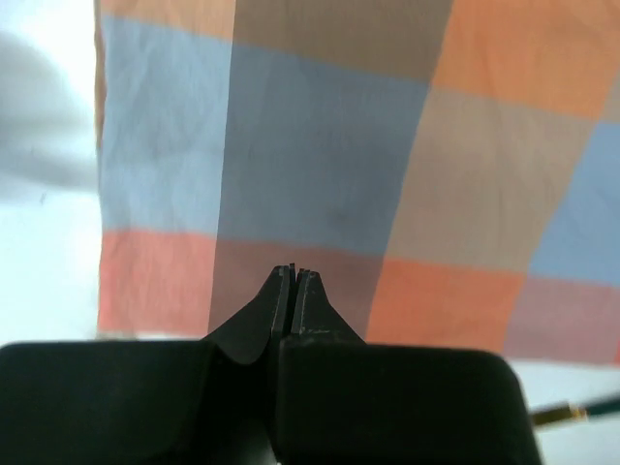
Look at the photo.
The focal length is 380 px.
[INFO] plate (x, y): not visible
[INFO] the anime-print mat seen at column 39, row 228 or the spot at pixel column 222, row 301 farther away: no anime-print mat visible
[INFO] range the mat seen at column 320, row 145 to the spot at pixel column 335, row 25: 5.6 cm
